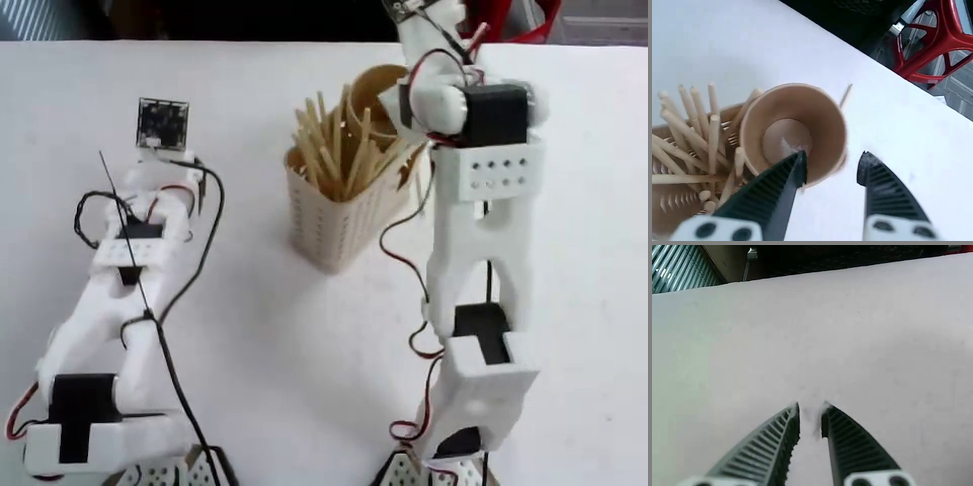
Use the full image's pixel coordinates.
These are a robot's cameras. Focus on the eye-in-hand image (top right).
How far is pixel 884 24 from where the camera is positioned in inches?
23.88

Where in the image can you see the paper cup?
(795, 133)

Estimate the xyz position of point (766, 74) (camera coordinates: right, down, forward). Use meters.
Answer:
(-0.079, -0.070, 0.346)

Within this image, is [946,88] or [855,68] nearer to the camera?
[855,68]

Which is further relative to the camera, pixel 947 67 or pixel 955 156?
pixel 947 67

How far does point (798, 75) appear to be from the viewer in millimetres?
360

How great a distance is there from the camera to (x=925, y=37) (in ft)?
4.77

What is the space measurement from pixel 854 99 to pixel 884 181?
281 millimetres

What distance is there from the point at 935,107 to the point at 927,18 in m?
1.42

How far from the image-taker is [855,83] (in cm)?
38.3

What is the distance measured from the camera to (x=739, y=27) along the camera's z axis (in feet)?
1.16

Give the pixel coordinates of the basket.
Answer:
[667, 200]

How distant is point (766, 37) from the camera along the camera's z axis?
36.2 cm

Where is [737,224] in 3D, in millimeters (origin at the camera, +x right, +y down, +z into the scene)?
(-27, 35, 76)

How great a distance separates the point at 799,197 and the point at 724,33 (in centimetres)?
26.7

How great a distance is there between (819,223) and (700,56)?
288 mm

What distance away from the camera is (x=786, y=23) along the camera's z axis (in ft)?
1.24

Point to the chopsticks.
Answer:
[697,130]

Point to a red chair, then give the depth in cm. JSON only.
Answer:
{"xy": [948, 40], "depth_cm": 102.6}

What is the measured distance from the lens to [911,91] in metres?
0.41
